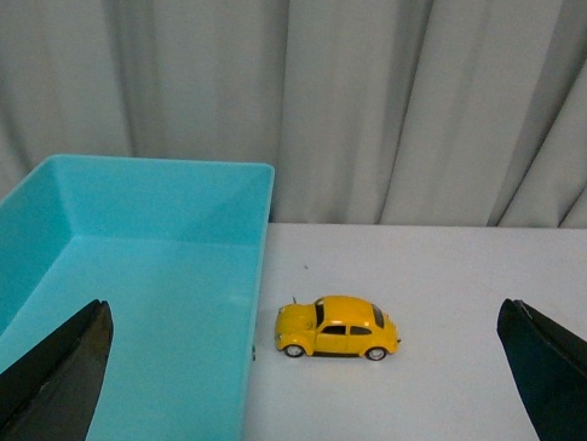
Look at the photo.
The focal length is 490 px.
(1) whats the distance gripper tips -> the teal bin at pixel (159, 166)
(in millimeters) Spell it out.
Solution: Four hundred sixteen millimetres.
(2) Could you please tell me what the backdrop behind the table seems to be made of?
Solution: It seems to be made of fabric, hanging in folds like a curtain.
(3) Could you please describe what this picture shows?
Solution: A small yellow toy car sits on a pale table beside an open teal bin, with a grey curtain behind and two dark gripper fingers at the sides.
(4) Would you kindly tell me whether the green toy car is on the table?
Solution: There is a toy car on the table, but it is yellow rather than green.
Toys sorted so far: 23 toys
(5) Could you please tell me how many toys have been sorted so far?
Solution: So far, 23 toys have been sorted.
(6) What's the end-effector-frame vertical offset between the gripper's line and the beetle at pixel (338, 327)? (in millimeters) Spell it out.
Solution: Down two hundred nineteen millimetres.
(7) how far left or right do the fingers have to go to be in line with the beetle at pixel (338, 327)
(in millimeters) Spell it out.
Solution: Right sixty millimetres.
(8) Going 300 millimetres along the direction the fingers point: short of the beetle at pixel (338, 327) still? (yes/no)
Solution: No.
